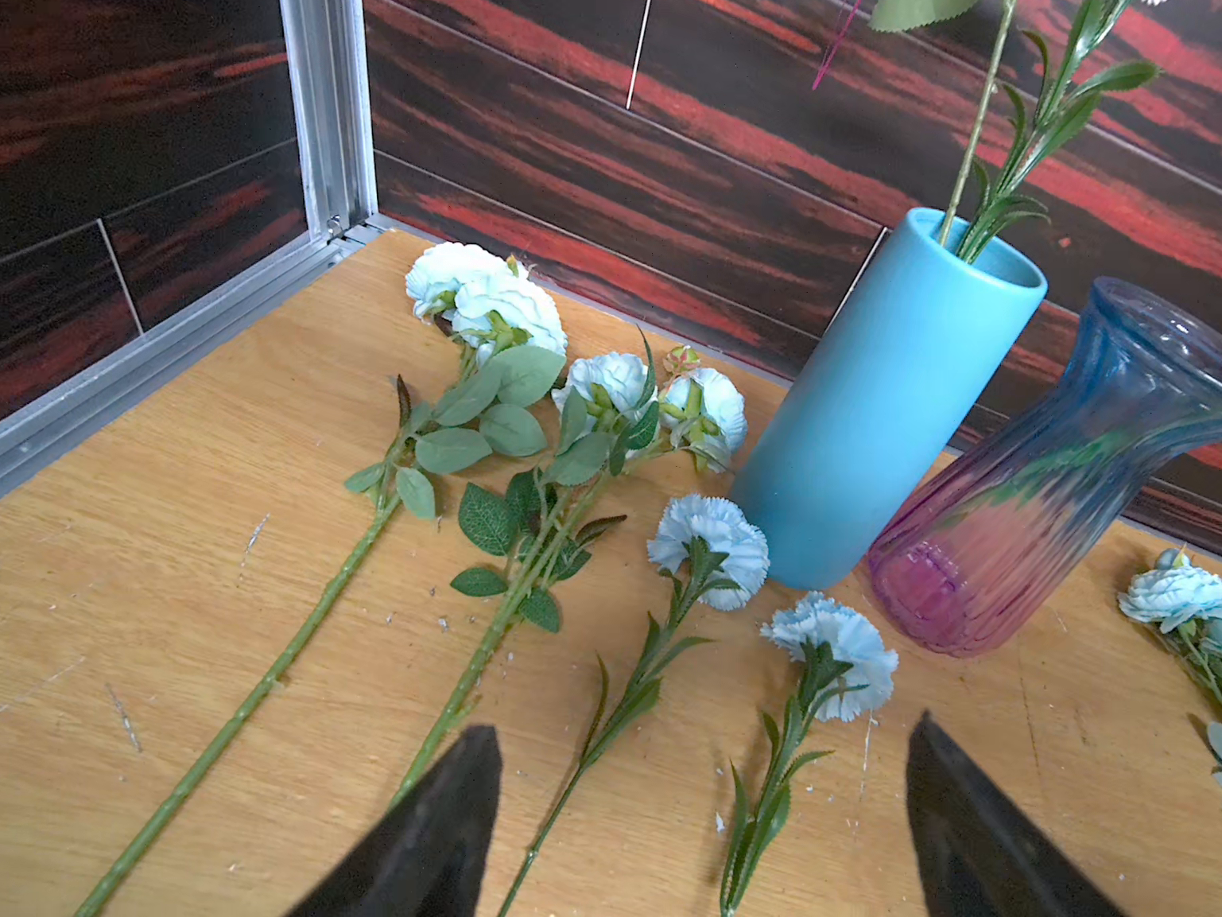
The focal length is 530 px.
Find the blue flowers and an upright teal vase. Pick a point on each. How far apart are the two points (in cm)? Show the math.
Blue flowers: at (713, 541), depth ≈ 30.4 cm
Upright teal vase: at (875, 425), depth ≈ 27.0 cm
Difference across the image ≈ 10.1 cm
Depth difference = 30.4 − 27.0 = 3.4 cm
Distance = √(difference across the image² + depth difference²) = √(10.1² + 3.4²) = 10.7 cm
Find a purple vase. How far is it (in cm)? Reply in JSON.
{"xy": [1049, 523], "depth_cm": 29.0}
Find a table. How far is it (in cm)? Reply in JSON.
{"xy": [115, 623], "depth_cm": 22.9}
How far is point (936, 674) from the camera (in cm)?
35.0
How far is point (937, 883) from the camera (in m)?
0.082
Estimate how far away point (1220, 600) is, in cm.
42.3
